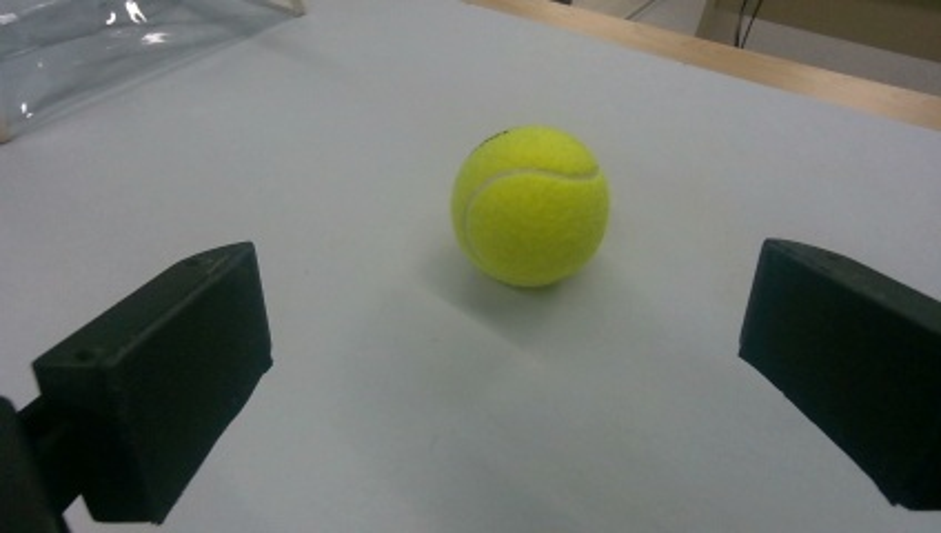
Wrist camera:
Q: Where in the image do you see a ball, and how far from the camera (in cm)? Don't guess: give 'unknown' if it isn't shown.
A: (531, 205), 17 centimetres
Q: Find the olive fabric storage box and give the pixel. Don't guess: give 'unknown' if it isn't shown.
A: unknown
